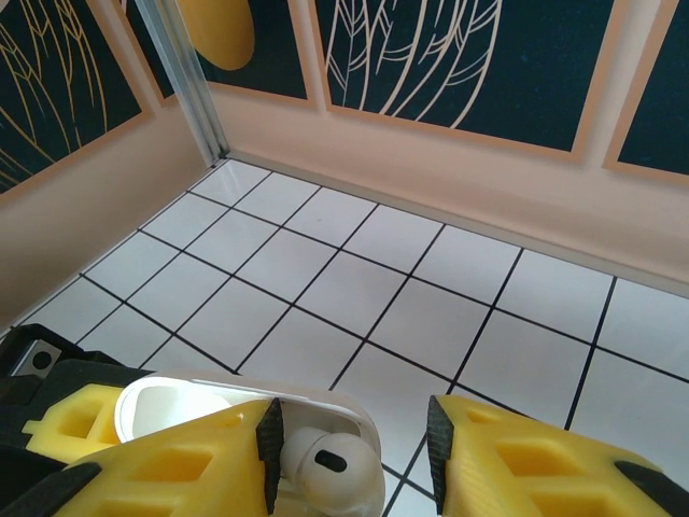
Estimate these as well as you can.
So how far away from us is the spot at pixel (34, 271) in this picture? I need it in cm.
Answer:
59.5 cm
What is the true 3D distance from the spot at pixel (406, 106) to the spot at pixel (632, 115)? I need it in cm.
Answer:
23.5 cm
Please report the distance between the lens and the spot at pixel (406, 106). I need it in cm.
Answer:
51.5 cm
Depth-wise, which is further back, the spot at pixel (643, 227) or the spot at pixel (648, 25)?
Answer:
The spot at pixel (643, 227)
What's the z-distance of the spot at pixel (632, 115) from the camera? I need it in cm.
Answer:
38.4 cm
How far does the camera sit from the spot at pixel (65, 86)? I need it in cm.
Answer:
56.7 cm
